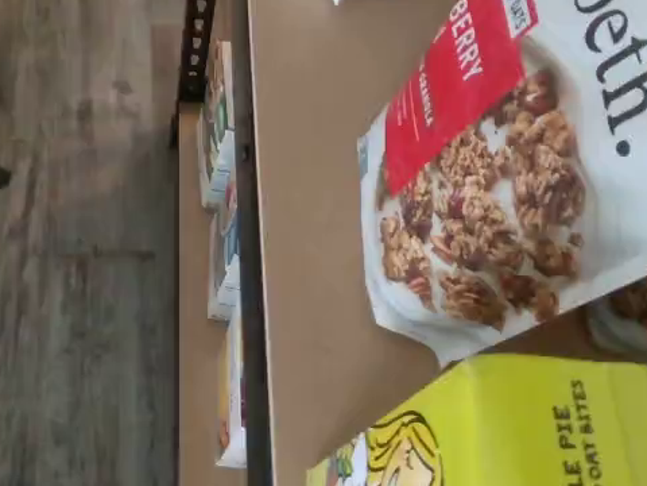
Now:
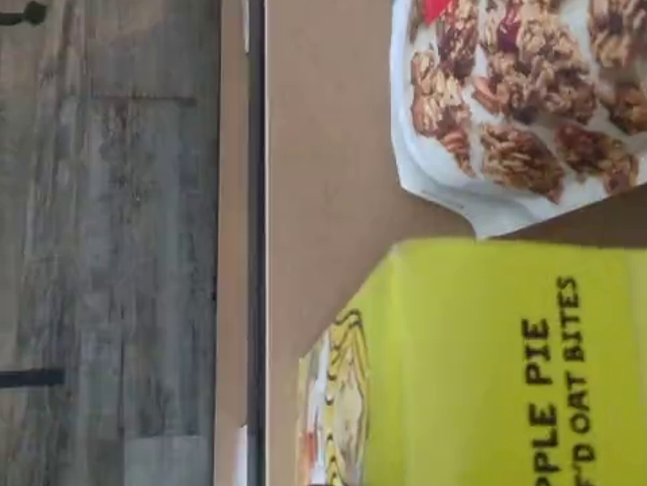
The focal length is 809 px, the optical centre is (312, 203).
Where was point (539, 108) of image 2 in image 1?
[483, 259]
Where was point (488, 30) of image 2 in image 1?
[441, 202]
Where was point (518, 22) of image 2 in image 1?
[462, 197]
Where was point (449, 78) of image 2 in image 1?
[412, 237]
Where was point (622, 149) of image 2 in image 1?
[545, 288]
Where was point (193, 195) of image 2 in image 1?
[152, 345]
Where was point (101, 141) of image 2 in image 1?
[62, 296]
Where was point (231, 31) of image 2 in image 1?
[188, 190]
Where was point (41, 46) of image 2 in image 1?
[5, 208]
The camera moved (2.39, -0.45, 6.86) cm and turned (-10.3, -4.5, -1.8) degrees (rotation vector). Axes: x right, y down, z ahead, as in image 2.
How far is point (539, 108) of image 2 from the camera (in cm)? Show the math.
Match in image 1: (483, 259)
Lens distortion: small
Without the rotation = (483, 259) rotated by (10.3, 4.5, 1.8) degrees = (552, 119)
Shift in x = 552 − 539 = 13 px
Pixels from centre = 552 − 312 = 240 px
Depth = (focal length × move right − pixels from centre × move ahead) / shift = (809 × 2.39 − 240 × 6.86) / 13 = (1933.51 − 1646.4) / 13 = 287.11 / 13 = 22.1 cm
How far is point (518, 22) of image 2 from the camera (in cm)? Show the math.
Match in image 1: (462, 197)
Lens distortion: small
Without the rotation = (462, 197) rotated by (10.3, 4.5, 1.8) degrees = (535, 54)
Shift in y = 54 − 22 = 32 px
Pixels from centre = 54 − 203 = -149 px
Depth = (focal length × move down − pixels from centre × move ahead) / shift = (809 × (-0.45) − (-149) × 6.86) / 32 = (-364.05 − (-1022.14)) / 32 = 658.09 / 32 = 20.6 cm
